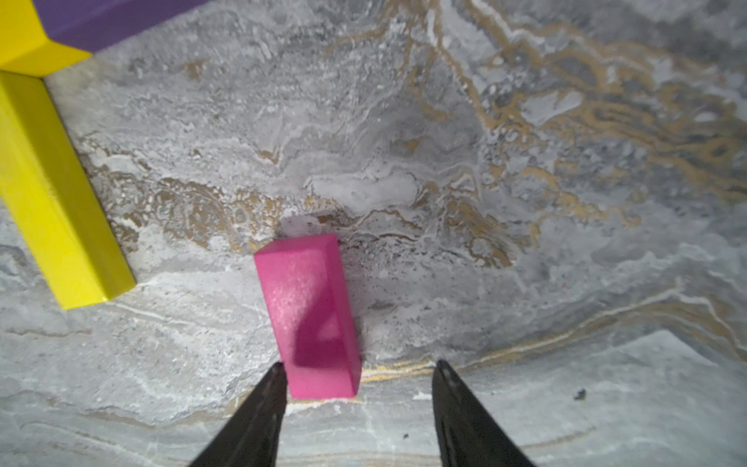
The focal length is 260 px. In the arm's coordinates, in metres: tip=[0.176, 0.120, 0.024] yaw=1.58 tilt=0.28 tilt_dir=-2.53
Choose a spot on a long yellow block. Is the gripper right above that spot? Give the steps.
Long yellow block: at (53, 193)
Going straight down, the gripper lands at: (371, 341)
Gap right in the picture ≈ -0.130 m
Gap up in the picture ≈ 0.058 m
Picture right, in the arm's axes = (cos(yaw), sin(yaw)) = (cos(1.58), sin(1.58)) = (-0.009, 1.000)
Picture up, in the arm's axes = (-sin(yaw), cos(yaw)) = (-1.000, -0.009)
Move = gap right × picture right + gap up × picture up = -0.130 × (-0.009, 1.000) + 0.058 × (-1.000, -0.009) = (-0.057, -0.131) m
Goal = tip + move = (0.176, 0.120) + (-0.057, -0.131) = (0.119, -0.011) m
Length of the move = √((-0.057)² + (-0.131)²) = 0.143 m
Lined up (within 0.02 m)? 0.143 ≥ 0.02, so no
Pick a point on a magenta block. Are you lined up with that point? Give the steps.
Magenta block: at (309, 315)
Going straight down, the gripper lands at: (371, 341)
Gap right in the picture ≈ -0.021 m
Gap up in the picture ≈ 0.019 m
Picture right, in the arm's axes = (cos(yaw), sin(yaw)) = (cos(1.58), sin(1.58)) = (-0.009, 1.000)
Picture up, in the arm's axes = (-sin(yaw), cos(yaw)) = (-1.000, -0.009)
Move = gap right × picture right + gap up × picture up = -0.021 × (-0.009, 1.000) + 0.019 × (-1.000, -0.009) = (-0.019, -0.021) m
Goal = tip + move = (0.176, 0.120) + (-0.019, -0.021) = (0.157, 0.099) m
Length of the move = √((-0.019)² + (-0.021)²) = 0.028 m
Lined up (within 0.02 m)? 0.028 ≥ 0.02, so no
